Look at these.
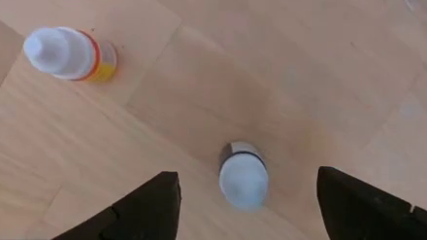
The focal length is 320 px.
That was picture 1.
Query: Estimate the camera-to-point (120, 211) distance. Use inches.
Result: Maybe 2.8 inches.
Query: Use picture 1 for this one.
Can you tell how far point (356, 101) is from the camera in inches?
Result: 5.3 inches from the camera.
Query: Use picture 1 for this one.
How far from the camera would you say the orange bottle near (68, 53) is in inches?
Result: Around 3.9 inches.
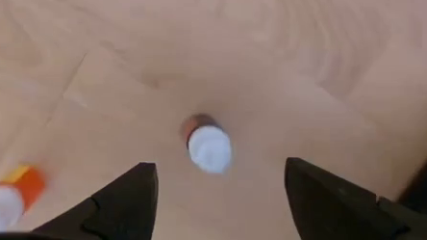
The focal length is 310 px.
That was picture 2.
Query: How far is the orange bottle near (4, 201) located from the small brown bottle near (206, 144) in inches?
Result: 3.5 inches
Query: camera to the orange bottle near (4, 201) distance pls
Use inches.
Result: I'd estimate 4.9 inches.
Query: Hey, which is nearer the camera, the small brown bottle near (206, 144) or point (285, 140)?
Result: The small brown bottle near (206, 144), by the look of it.
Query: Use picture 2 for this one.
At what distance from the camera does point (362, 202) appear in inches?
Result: Estimated at 2.9 inches.
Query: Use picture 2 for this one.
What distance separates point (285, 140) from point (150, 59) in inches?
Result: It comes to 3.3 inches.
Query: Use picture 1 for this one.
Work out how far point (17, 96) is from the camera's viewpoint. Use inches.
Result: Somewhere near 5.5 inches.
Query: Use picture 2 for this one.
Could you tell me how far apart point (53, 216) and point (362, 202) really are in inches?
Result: Looks like 5.9 inches.
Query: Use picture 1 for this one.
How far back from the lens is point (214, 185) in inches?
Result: About 5.6 inches.
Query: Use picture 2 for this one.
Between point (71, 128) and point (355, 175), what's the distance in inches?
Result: My estimate is 6.2 inches.
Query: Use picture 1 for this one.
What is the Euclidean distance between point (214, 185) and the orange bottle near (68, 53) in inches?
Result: approx 3.2 inches
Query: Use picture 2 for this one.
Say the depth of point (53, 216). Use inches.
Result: 6.2 inches from the camera.
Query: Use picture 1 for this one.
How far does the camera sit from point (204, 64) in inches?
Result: The camera is 5.4 inches from point (204, 64).
